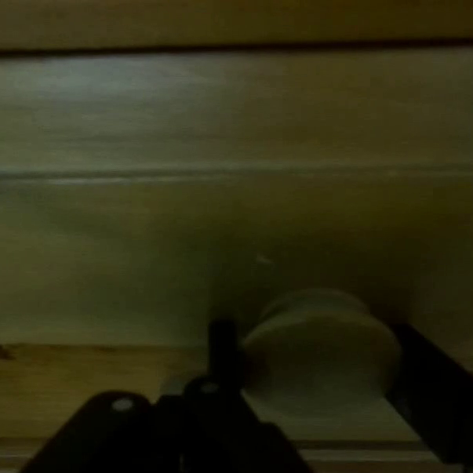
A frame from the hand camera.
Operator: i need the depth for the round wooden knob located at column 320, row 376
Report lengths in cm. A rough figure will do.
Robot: 15
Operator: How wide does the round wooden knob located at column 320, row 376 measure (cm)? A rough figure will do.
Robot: 4
